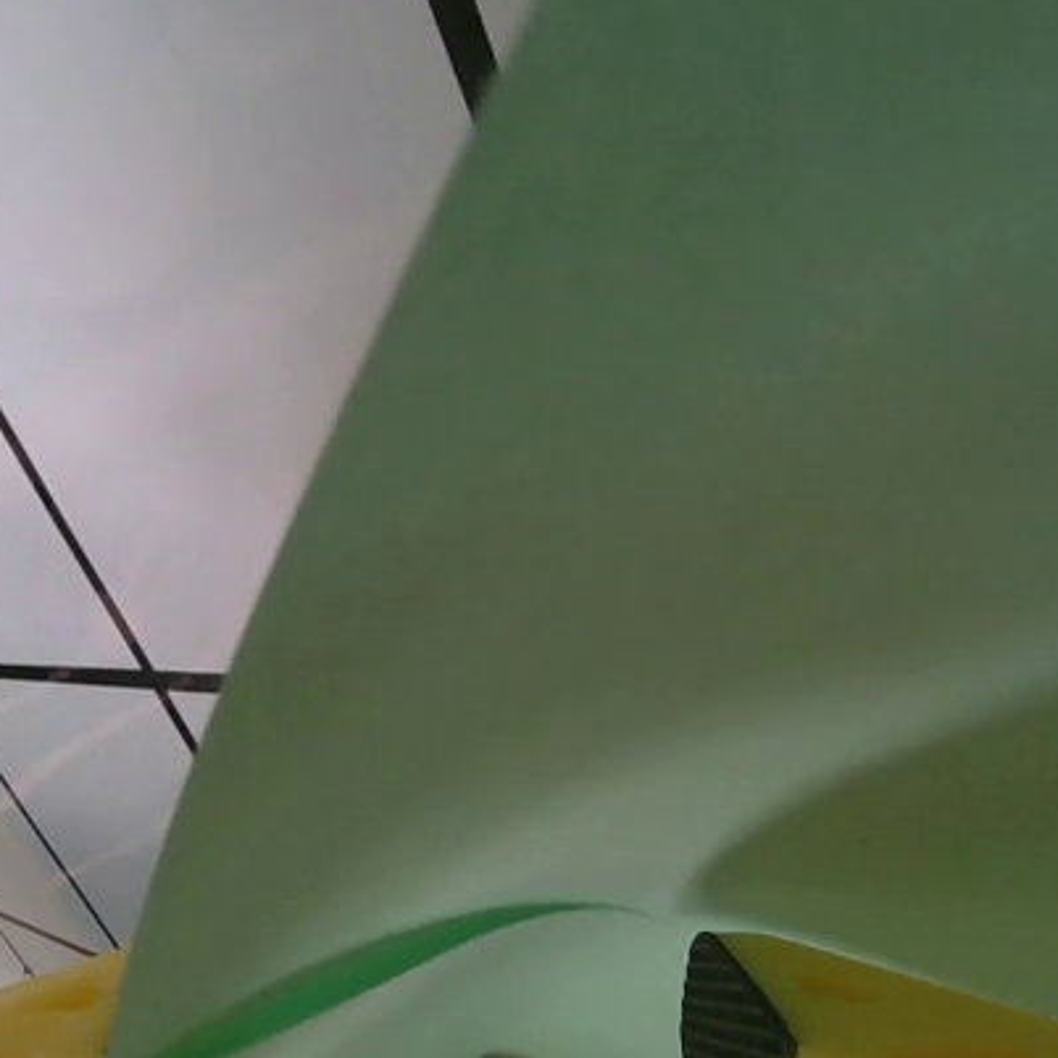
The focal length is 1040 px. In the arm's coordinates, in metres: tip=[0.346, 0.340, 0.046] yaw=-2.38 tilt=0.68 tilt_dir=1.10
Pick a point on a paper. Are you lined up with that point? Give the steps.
Paper: pixel (846, 490)
Going straight down, the gripper lands at: (542, 871)
Error right in the image ≈ 0.016 m
Error up in the image ≈ 0.046 m
Image right, in the arm's axes = (cos(yaw), sin(yaw)) = (cos(-2.38), sin(-2.38)) = (-0.724, -0.690)
Image up, in the arm's axes = (-sin(yaw), cos(yaw)) = (0.690, -0.724)
Move = error right × image right + error up × image up = 0.016 × (-0.724, -0.690) + 0.046 × (0.690, -0.724) = (0.020, -0.044) m
Target = tip + move = (0.346, 0.340) + (0.020, -0.044) = (0.366, 0.296) m
Distance to move = √(0.020² + (-0.044)²) = 0.048 m
Lined up (within 0.02 m)? 0.048 ≥ 0.02, so no
